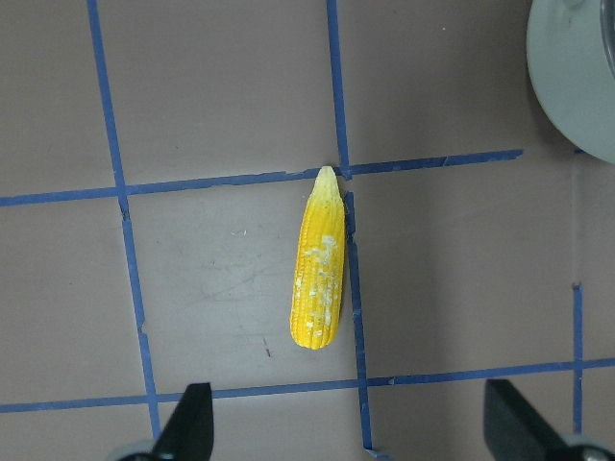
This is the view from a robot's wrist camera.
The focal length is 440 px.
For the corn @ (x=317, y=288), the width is 4.7 centimeters.
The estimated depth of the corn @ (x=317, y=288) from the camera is 44.3 centimeters.
